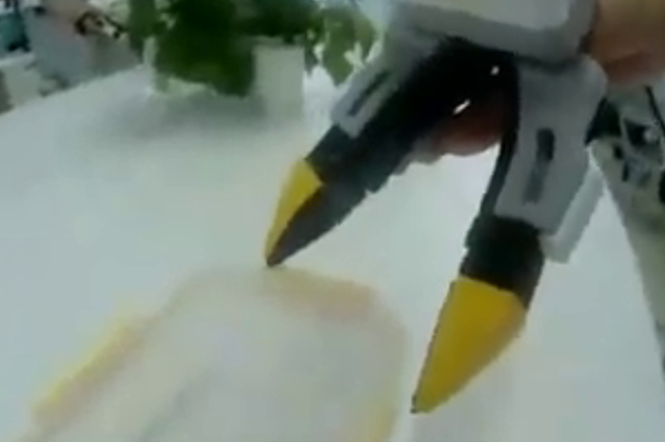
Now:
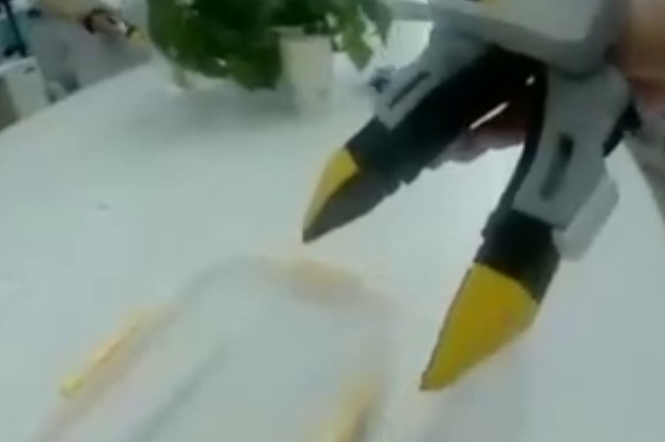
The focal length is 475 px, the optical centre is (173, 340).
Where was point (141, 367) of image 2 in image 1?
[59, 348]
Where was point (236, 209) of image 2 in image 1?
[184, 208]
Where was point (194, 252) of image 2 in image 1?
[134, 245]
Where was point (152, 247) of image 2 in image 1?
[96, 238]
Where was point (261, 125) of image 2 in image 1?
[229, 132]
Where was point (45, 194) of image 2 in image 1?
[11, 184]
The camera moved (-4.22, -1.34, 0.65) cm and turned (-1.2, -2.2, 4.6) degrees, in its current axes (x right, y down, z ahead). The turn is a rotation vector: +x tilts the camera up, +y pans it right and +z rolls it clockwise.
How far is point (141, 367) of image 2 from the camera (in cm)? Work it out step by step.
In image 1: (59, 348)
Lens distortion: small
Corrected for the turn = (59, 348) rotated by (1.2, 2.2, -4.6) degrees = (79, 346)
Disparity in x = 79 − 141 = -62 px
Pixels from centre = 79 − 173 = -94 px
Depth = (focal length × move right − pixels from centre × move ahead) ÷ disparity = (475 × (-4.22) − (-94) × 0.65) ÷ (-62) = (-2004.5 − (-61.1)) ÷ (-62) = -1943.4 ÷ (-62) = 31.3 cm
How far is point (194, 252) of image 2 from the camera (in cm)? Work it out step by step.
In image 1: (134, 245)
Lens distortion: small
Corrected for the turn = (134, 245) rotated by (1.2, 2.2, -4.6) degrees = (144, 238)
Disparity in x = 144 − 194 = -50 px
Pixels from centre = 144 − 173 = -29 px
Depth = (focal length × move right − pixels from centre × move ahead) ÷ disparity = (475 × (-4.22) − (-29) × 0.65) ÷ (-50) = (-2004.5 − (-18.85)) ÷ (-50) = -1985.65 ÷ (-50) = 39.7 cm
